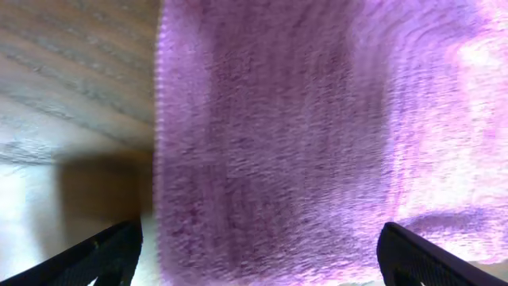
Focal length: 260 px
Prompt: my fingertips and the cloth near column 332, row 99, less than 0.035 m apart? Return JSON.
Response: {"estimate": false}

